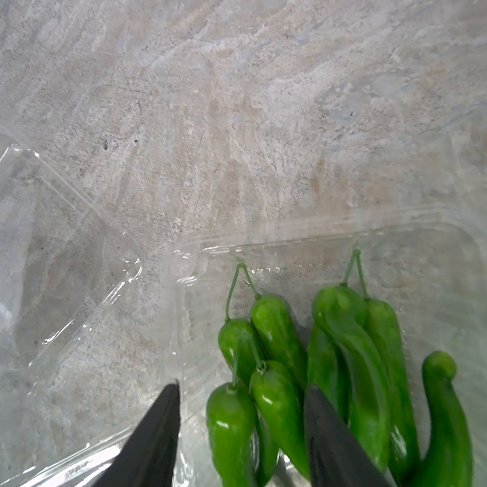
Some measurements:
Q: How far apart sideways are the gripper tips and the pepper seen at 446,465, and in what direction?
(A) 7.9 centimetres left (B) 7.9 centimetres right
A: B
